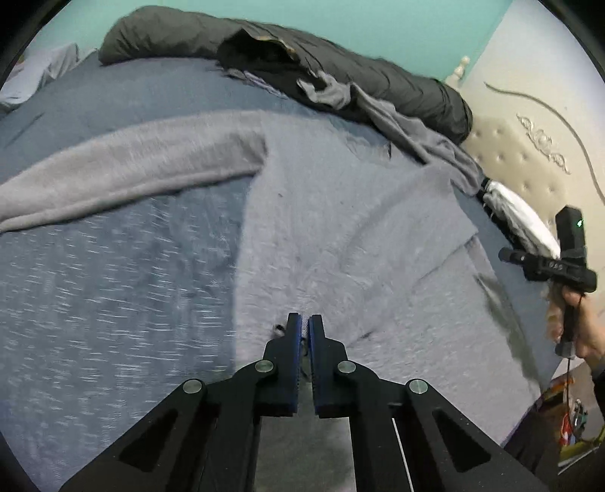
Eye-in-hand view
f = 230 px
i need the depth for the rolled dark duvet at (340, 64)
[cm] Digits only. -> 67
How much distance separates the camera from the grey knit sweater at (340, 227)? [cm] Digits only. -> 26
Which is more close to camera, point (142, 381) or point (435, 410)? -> point (435, 410)
